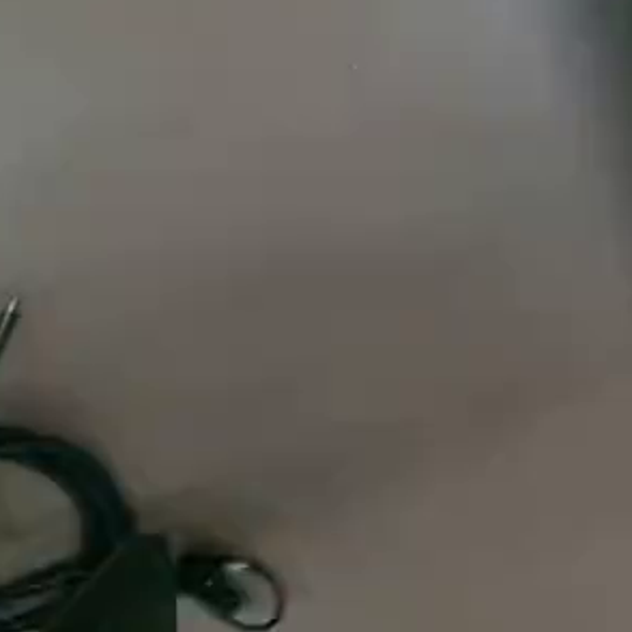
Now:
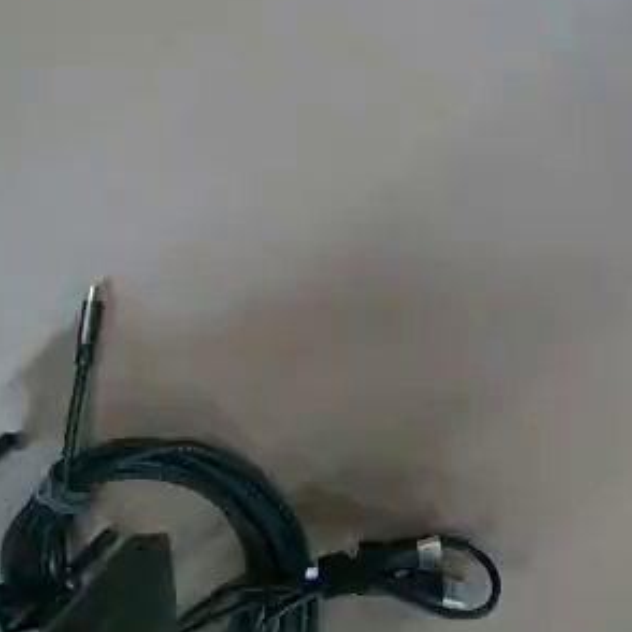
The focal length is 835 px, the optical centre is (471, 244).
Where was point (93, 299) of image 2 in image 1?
[11, 312]
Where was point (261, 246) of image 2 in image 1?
[160, 302]
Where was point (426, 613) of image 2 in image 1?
[219, 622]
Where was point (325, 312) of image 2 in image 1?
[199, 366]
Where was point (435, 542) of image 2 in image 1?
[239, 565]
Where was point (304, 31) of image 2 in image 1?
[238, 149]
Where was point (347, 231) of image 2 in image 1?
[232, 308]
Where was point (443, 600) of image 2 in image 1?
[236, 614]
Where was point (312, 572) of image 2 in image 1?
hidden
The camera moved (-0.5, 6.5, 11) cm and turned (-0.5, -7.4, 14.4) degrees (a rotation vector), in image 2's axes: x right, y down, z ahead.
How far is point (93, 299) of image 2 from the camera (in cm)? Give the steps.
Match in image 1: (11, 312)
Lens distortion: small
Without the rotation = (11, 312) rotated by (0.5, 7.4, -14.4) degrees = (170, 394)
Parallax in y = 394 − 299 = 95 px
Pixels from centre = 394 − 244 = 150 px
Depth = (focal length × move down − pixels from centre × move ahead) / parallax = (835 × 6.5 − 150 × 11) / 95 = (5427.5 − 1650) / 95 = 3777.5 / 95 = 39.8 cm
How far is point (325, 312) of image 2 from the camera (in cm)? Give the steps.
Match in image 1: (199, 366)
Lens distortion: small
Without the rotation = (199, 366) rotated by (0.5, 7.4, -14.4) degrees = (350, 404)
Parallax in y = 404 − 312 = 92 px
Pixels from centre = 404 − 244 = 160 px
Depth = (focal length × move down − pixels from centre × move ahead) / parallax = (835 × 6.5 − 160 × 11) / 92 = (5427.5 − 1760) / 92 = 3667.5 / 92 = 39.9 cm
